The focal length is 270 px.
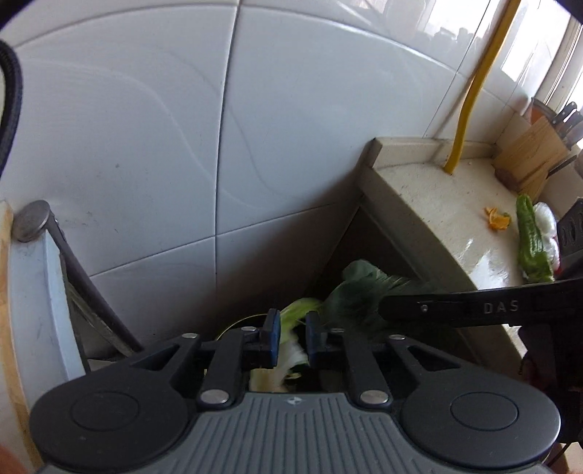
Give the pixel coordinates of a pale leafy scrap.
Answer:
[291,352]

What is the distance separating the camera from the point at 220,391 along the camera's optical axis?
61 millimetres

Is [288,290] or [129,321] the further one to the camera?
[288,290]

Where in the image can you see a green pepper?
(532, 244)

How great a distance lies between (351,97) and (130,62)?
212 mm

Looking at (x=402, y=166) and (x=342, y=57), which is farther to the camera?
(x=402, y=166)

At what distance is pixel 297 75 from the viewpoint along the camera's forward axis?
19.9cm

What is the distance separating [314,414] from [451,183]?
449 mm

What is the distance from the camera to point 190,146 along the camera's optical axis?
206mm

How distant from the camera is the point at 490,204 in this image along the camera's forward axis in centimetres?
39.5

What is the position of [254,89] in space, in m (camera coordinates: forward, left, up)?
(0.193, 0.033, 0.134)

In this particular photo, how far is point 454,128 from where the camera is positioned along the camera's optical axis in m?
0.396

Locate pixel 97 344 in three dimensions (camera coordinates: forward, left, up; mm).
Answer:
(319, 301, -139)

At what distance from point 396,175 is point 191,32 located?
0.303 metres

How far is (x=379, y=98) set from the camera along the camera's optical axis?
0.865 feet

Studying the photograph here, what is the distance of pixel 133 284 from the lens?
291 mm

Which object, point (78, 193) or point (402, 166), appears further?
point (402, 166)

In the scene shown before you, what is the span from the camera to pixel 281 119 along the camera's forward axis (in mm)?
232

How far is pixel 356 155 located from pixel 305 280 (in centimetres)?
29.8
